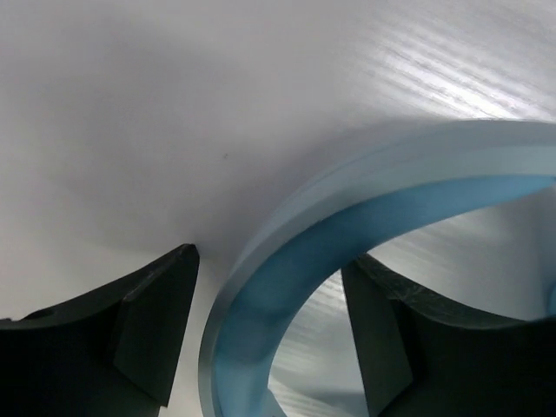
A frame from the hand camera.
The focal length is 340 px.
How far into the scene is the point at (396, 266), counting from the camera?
5.9 inches.
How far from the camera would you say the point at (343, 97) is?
5.0 inches.
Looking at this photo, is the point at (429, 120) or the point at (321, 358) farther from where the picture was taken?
The point at (321, 358).
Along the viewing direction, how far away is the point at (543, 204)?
5.4 inches.
